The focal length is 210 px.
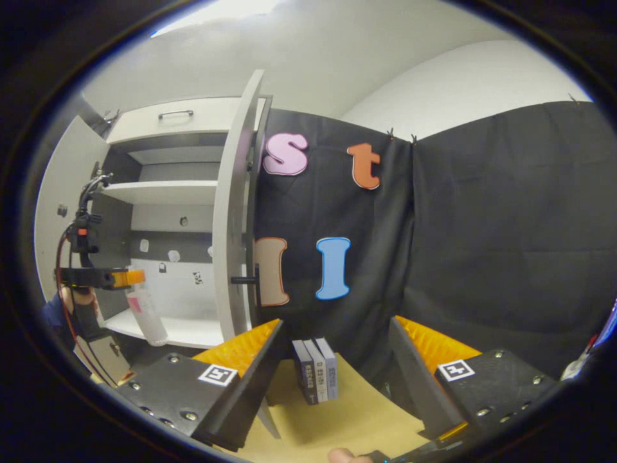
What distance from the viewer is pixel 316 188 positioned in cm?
84.3

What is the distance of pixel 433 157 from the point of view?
86.4 cm

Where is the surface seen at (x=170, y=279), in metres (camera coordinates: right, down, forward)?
(-0.540, 0.200, 0.648)

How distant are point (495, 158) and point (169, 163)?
4.307 feet

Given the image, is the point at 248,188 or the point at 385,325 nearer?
the point at 248,188

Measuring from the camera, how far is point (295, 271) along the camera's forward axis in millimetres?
836

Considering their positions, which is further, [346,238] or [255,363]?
[346,238]

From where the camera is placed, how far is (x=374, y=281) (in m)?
0.928

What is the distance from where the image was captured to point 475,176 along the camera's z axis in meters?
0.649

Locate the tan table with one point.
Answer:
(339,418)

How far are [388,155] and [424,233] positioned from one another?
498mm

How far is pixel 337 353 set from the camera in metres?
0.893

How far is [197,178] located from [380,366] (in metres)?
1.493

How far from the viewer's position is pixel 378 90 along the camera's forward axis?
1308mm

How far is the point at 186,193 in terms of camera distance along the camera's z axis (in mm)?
513

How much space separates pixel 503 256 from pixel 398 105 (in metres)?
1.290

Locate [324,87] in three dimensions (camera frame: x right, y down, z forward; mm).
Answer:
(88, -1409, 1371)

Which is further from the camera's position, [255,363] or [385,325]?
[385,325]
